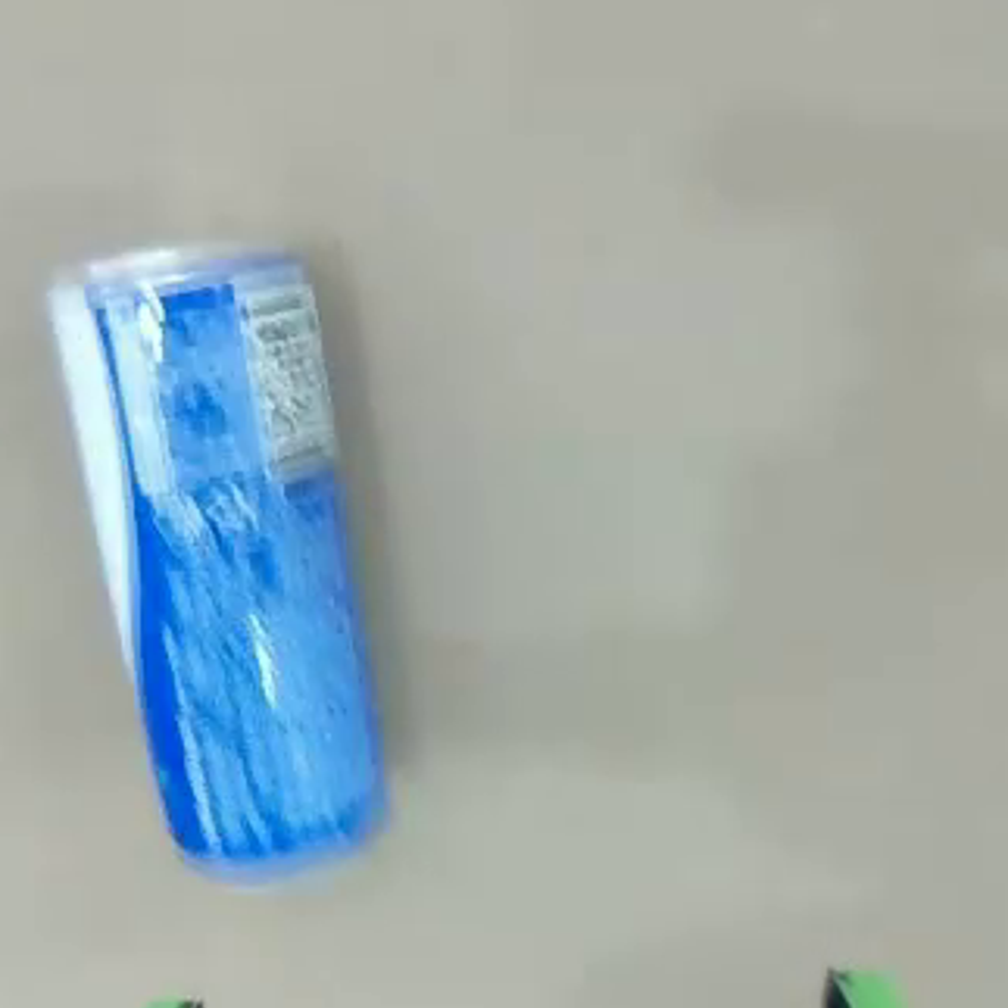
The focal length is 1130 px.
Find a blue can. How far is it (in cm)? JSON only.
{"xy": [188, 344], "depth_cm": 20.1}
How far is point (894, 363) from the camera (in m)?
0.203
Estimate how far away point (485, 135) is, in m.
0.206
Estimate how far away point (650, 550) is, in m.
0.231
